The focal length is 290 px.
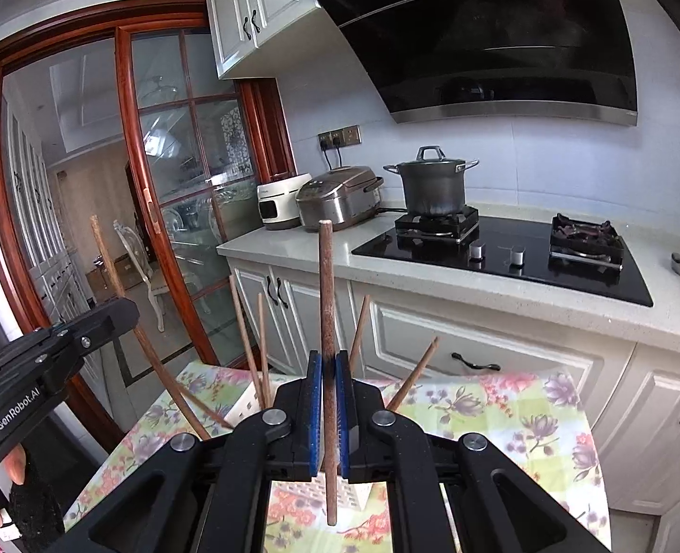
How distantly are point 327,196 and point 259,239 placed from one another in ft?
1.311

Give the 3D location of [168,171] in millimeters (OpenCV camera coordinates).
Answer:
(-828, -522, 1183)

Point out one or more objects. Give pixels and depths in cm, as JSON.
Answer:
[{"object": "basket", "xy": [353, 495], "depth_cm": 24.9}]

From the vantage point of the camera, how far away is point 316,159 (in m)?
1.463

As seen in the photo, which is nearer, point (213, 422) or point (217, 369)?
point (213, 422)

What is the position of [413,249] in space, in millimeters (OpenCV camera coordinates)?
(198, -73, 770)

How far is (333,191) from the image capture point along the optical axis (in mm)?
1018

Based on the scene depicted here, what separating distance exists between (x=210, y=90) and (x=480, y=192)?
56.03 inches

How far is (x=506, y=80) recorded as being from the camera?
622 millimetres

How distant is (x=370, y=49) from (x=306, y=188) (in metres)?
0.587

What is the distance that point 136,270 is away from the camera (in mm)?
4546

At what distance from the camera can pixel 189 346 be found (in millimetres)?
2072

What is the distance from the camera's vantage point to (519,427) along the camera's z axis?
32.9 cm

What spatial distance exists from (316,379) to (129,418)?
2.011m

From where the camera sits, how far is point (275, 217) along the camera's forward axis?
126.3 cm

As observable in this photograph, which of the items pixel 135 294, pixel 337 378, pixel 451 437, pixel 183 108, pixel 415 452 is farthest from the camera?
pixel 135 294

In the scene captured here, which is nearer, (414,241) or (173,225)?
(414,241)

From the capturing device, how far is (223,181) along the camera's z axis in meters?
1.432
